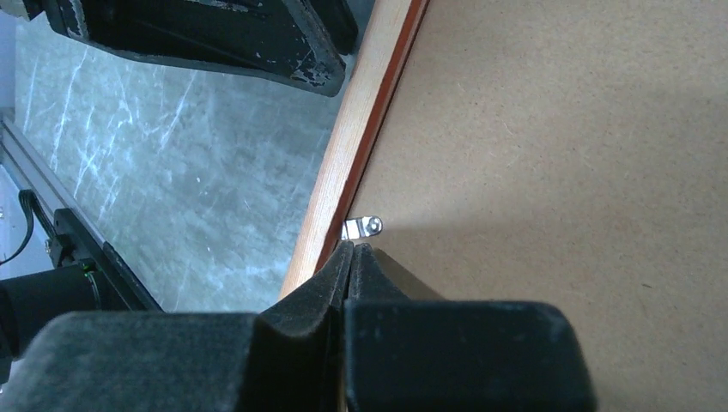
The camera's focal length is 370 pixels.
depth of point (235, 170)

The camera's distance to point (235, 170) comes out to 8.4 inches.

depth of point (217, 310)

The camera's distance to point (217, 310) comes out to 9.4 inches.

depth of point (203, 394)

The camera's distance to point (203, 394) comes out to 1.1 inches.

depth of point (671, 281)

The camera's distance to point (671, 281) comes out to 4.0 inches.

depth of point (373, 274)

The camera's distance to point (373, 274) comes out to 4.1 inches.

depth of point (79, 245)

The camera's distance to point (79, 245) comes out to 13.1 inches.

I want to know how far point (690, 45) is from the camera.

Relative to the camera, point (690, 45) sits at a depth of 3.7 inches.

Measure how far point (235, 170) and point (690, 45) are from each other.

The distance of point (235, 170) from point (690, 45) is about 7.9 inches.

